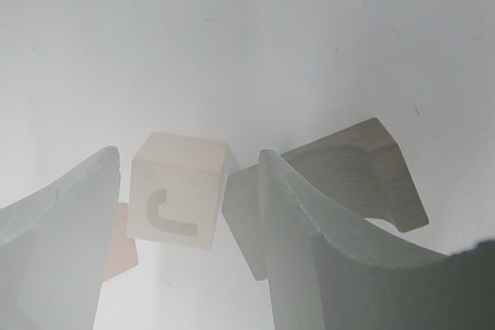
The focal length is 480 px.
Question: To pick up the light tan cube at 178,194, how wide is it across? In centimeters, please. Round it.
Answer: 3cm.

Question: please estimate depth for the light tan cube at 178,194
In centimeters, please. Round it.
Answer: 15cm.

